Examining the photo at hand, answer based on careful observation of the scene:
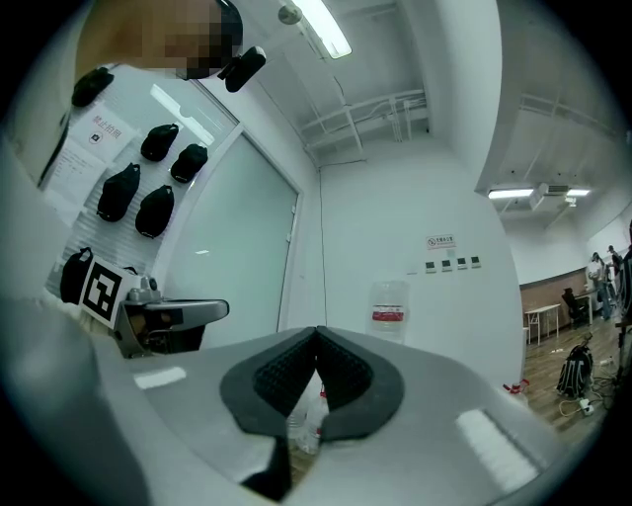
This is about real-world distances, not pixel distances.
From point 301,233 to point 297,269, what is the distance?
39.7 cm

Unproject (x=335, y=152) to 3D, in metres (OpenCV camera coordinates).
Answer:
(0.315, -1.635, 2.199)

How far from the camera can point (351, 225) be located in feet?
5.09

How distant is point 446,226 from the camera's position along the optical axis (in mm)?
1090

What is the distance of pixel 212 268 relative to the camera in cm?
78.7

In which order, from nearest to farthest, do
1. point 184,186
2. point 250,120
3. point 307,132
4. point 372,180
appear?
point 184,186
point 250,120
point 372,180
point 307,132

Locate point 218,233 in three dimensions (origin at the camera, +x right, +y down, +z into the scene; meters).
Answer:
(-0.615, -0.112, 0.843)

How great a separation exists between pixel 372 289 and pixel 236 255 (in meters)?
0.99

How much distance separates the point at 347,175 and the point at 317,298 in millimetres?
1610

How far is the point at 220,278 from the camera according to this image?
2.708 feet

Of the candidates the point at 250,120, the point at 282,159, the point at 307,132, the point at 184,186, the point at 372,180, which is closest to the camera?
the point at 184,186

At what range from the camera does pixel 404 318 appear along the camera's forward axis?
87.8 cm

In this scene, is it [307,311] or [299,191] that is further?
[299,191]

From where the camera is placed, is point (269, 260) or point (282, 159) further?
point (282, 159)

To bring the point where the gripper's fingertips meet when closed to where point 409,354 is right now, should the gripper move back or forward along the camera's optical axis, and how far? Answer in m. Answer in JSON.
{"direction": "back", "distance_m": 0.044}

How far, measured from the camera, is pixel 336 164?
6.753 ft

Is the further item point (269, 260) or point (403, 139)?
point (403, 139)

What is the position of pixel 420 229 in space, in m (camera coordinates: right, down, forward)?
(0.952, -0.199, 1.202)

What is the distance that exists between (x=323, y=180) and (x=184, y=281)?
201.0cm

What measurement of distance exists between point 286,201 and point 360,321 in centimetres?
135.7

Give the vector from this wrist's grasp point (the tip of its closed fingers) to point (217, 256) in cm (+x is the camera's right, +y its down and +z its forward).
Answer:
(-60.0, -2.3, 71.9)

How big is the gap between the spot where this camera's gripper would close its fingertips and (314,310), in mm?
1375

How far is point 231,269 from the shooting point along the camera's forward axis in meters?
0.90

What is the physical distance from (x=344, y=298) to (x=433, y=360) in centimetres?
131.6

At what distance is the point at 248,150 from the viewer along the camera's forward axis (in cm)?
108.4

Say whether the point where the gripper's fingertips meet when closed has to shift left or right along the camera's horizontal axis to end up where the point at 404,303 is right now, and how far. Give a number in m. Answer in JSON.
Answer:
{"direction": "right", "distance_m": 0.608}

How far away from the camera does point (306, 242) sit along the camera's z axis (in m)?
1.67
